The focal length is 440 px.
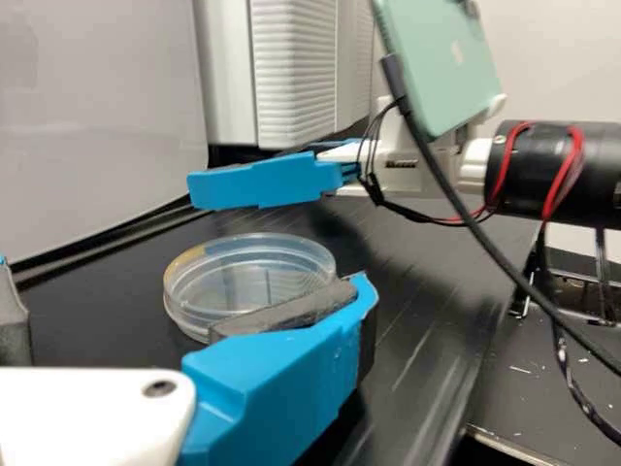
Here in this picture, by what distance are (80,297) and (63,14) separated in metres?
0.183

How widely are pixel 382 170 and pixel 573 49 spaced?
492 millimetres

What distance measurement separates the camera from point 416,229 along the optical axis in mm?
348

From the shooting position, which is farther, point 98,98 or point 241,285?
point 98,98

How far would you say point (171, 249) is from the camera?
0.316 metres

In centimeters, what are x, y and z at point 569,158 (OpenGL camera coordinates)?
(13.1, 3.5, -21.9)

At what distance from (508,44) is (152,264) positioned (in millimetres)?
601

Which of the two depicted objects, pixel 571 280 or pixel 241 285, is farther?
pixel 571 280

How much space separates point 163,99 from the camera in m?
0.376

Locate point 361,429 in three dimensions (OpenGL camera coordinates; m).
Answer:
(0.020, -0.073, -0.160)

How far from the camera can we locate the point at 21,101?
0.269 meters

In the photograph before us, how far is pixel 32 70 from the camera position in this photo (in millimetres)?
272

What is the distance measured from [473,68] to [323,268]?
15.0 centimetres

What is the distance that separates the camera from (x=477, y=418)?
1.209 feet

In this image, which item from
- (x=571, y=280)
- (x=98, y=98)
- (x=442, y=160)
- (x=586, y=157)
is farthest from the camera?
(x=571, y=280)

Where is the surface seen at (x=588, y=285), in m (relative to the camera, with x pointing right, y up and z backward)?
(0.321, -0.064, -0.501)

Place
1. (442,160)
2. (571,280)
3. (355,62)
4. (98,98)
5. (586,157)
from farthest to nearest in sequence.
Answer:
(355,62), (571,280), (98,98), (442,160), (586,157)

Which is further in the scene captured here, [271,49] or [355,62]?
[355,62]

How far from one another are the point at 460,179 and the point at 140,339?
0.201m

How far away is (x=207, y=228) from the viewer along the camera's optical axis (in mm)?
356

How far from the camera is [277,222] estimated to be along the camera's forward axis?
37.0 centimetres

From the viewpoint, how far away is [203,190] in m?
0.316

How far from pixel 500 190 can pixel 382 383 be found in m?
0.130
